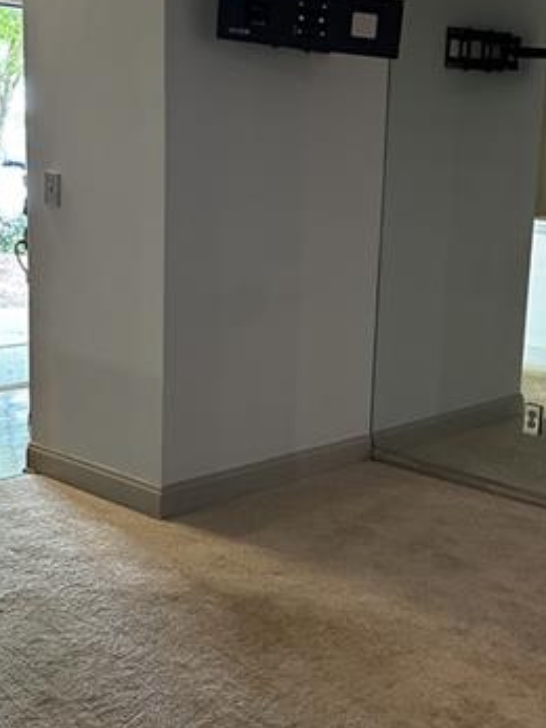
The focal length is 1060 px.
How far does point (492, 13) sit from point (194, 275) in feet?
6.46

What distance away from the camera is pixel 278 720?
102 inches

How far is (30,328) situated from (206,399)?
866 mm

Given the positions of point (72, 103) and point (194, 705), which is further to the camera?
point (72, 103)

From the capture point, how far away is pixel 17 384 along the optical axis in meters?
6.04

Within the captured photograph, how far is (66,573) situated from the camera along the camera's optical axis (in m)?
3.44

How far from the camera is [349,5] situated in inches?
152

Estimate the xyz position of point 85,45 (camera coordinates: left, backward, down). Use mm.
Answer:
(676, -3860, -1157)

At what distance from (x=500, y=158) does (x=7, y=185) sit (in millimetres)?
3970

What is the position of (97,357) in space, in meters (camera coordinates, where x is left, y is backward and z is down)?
(0.66, -4.06, -0.03)

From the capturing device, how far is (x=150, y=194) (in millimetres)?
3716

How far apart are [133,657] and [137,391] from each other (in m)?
1.24

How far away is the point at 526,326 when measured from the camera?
4.95 meters

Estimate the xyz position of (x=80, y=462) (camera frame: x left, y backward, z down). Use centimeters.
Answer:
(75, -422, 39)

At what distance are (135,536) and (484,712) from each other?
1.52 metres

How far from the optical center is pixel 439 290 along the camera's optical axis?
4804 mm

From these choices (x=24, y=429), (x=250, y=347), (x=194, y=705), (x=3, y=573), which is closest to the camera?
(x=194, y=705)

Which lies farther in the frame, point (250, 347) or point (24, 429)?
point (24, 429)

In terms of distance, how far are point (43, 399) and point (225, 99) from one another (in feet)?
4.77

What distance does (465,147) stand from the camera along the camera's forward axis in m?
4.73

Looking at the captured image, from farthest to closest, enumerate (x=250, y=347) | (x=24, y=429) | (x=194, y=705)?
(x=24, y=429) > (x=250, y=347) > (x=194, y=705)

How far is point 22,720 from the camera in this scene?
2.61 m
